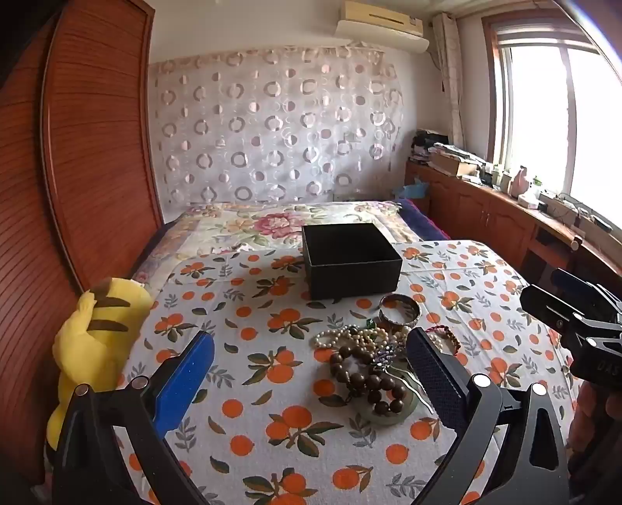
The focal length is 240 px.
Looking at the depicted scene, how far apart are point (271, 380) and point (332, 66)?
7.534 feet

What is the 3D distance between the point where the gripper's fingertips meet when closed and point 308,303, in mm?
192

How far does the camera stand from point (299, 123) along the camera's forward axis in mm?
1824

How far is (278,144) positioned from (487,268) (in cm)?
195.7

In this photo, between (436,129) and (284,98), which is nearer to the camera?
(284,98)

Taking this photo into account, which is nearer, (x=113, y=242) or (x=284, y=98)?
(x=113, y=242)

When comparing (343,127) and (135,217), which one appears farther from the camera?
(343,127)

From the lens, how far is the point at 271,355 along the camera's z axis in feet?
0.82

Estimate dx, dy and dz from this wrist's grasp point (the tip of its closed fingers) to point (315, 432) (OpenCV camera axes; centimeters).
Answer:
(0.5, 11.4, 4.4)

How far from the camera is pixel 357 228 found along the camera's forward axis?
412mm

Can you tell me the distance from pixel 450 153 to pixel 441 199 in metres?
0.39

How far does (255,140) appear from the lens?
1842mm

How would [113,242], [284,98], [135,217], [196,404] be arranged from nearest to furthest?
[196,404] < [113,242] < [135,217] < [284,98]

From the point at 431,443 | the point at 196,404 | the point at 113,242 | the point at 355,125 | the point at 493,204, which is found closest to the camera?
the point at 431,443

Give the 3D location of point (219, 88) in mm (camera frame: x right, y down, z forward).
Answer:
(-777, -1506, 1530)

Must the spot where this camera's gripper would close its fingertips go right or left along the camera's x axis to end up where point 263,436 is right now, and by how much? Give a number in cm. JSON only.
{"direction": "left", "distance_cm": 4.2}

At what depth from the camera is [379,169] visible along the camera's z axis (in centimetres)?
210.9

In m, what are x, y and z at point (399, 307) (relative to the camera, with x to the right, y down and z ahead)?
(0.123, 0.059, 0.311)

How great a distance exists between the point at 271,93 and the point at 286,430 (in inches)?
86.42

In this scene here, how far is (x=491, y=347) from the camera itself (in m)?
0.23

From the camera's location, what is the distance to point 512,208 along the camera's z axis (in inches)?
39.96

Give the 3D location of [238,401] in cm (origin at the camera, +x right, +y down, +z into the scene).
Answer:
(-7.0, 13.4, 19.9)

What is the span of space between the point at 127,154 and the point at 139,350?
1034 mm

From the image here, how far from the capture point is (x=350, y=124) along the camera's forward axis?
6.130 ft

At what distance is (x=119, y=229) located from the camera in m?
0.77

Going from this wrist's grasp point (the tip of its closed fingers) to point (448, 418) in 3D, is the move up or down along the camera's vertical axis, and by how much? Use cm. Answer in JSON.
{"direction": "down", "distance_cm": 1.9}

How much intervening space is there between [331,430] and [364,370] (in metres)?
0.07
